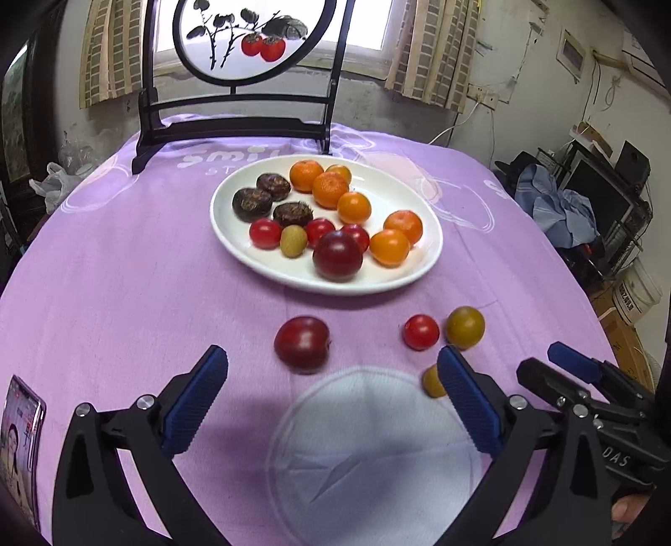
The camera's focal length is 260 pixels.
Between the spot at (203, 218) and the spot at (468, 235), the nearer to the camera turns out to be the spot at (203, 218).
The distance between the lens and the spot at (349, 95) is 87 cm.
Along the camera's viewing axis, the spot at (328, 121) is 39 cm out.
The spot at (349, 111) has a depth from the camera of 92 cm.
In the depth comparison of the spot at (118, 269) and the spot at (408, 105), the closer one is the spot at (118, 269).
